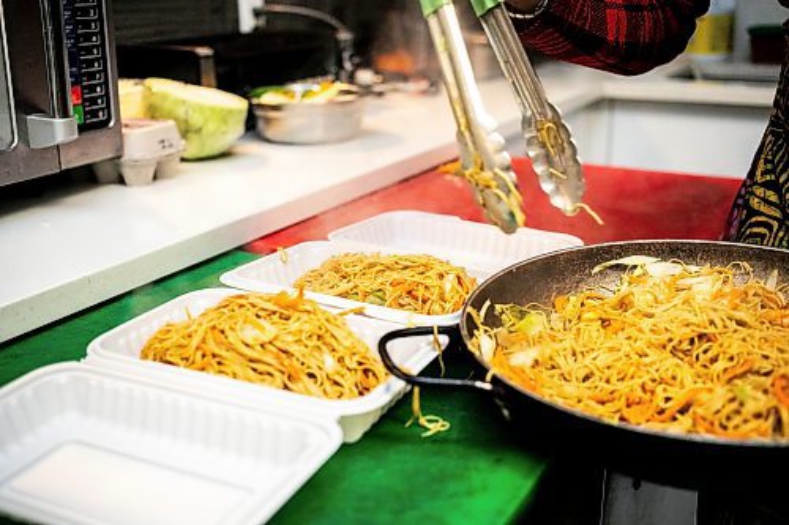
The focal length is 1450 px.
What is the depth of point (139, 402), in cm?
110.7
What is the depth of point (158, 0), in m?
1.975
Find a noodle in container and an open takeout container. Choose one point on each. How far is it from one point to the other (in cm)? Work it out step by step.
Noodle in container: pixel (270, 390), depth ≈ 109.5 cm
Open takeout container: pixel (400, 240), depth ≈ 150.2 cm
Gap across the image ≈ 15.5 cm
Depth gap = 150.2 - 109.5 = 40.7 cm
Total distance = sqrt(gap across the image^2 + depth gap^2) = sqrt(15.5^2 + 40.7^2) = 43.6 cm
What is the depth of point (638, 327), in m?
1.192
